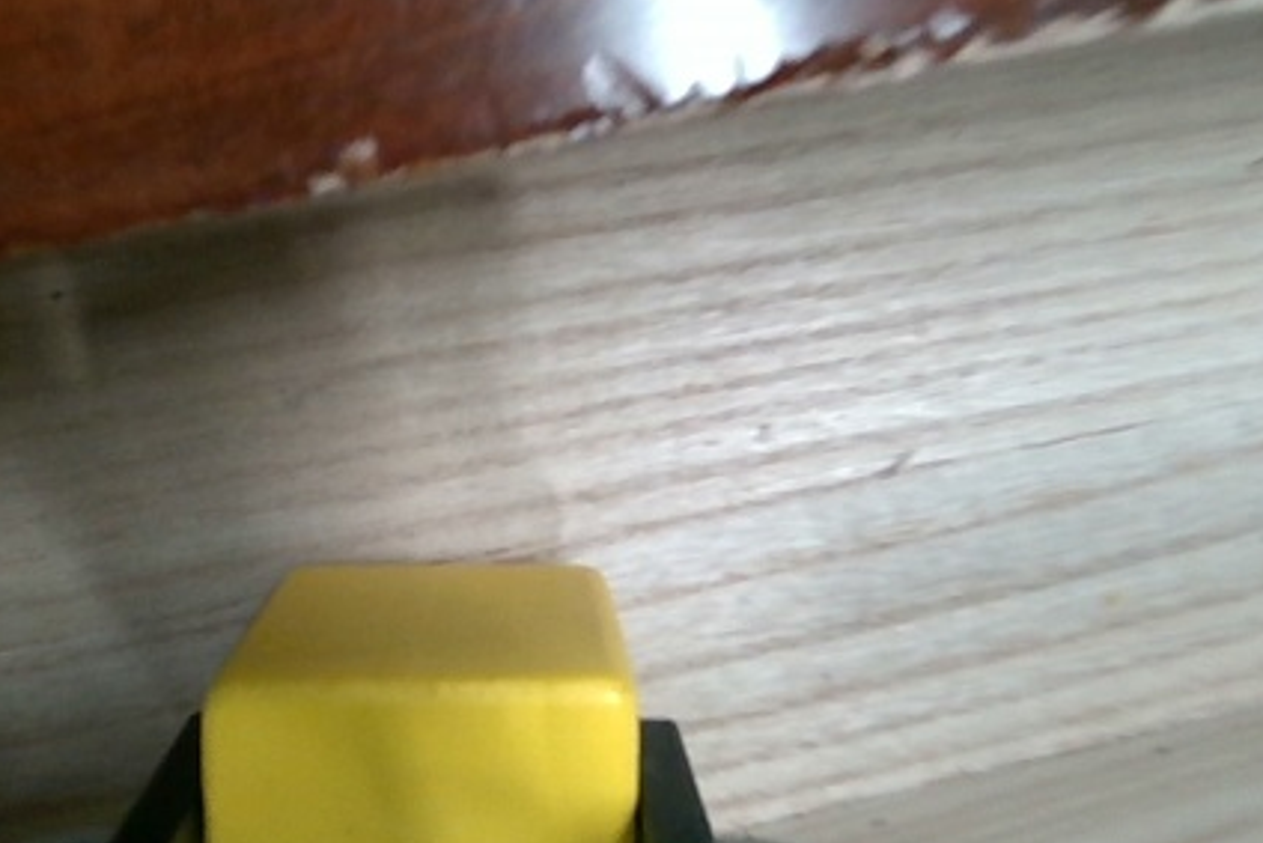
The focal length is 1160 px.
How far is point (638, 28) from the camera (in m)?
0.094
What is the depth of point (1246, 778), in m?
0.185
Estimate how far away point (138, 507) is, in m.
0.180
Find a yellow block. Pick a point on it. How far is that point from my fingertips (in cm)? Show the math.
Where the fingertips would meet: at (441, 781), depth ≈ 16.4 cm
Yellow block: at (421, 728), depth ≈ 12.9 cm
Forward = object depth - fingertip depth = 12.9 - 16.4 = -3.5 cm
Right of the fingertips ≈ 0.0 cm
Down from the fingertips ≈ -1.9 cm
Straight-line distance = √(forward² + right² + down²) = √((-3.5)² + 0.0² + (-1.9)²) = 4.0 cm
